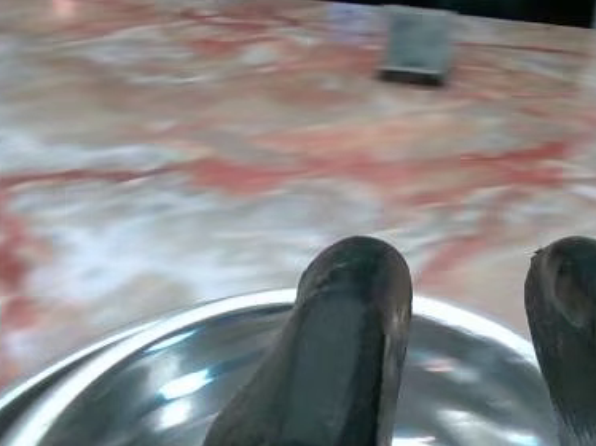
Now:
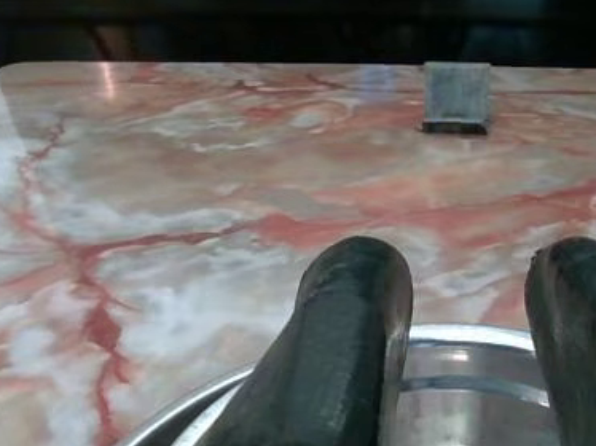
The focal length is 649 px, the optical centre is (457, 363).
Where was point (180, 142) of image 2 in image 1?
[118, 70]
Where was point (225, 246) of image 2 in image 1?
[153, 187]
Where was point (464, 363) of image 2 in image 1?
hidden
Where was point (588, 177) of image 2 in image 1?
[543, 140]
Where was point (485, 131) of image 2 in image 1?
[443, 83]
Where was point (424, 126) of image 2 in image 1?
[380, 74]
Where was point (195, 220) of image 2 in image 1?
[123, 157]
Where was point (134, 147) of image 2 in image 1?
[67, 72]
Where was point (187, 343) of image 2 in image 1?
[98, 288]
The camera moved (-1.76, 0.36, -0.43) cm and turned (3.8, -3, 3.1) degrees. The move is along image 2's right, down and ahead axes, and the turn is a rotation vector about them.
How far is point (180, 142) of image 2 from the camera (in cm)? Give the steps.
Match in image 1: (118, 70)
Lens distortion: small
Without the rotation = (118, 70) rotated by (-3.8, 3, -3.1) degrees = (155, 144)
Shift in x = 155 − 180 = -25 px
Pixels from centre = 155 − 457 = -302 px
Depth = (focal length × move right − pixels from centre × move ahead) / shift = (649 × (-1.76) − (-302) × (-0.43)) / (-25) = (-1142.24 − 129.86) / (-25) = -1272.1 / (-25) = 50.9 cm
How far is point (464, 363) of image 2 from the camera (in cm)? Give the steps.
Match in image 1: hidden, so can't triangulate
Estimated depth ≈ 19.3 cm
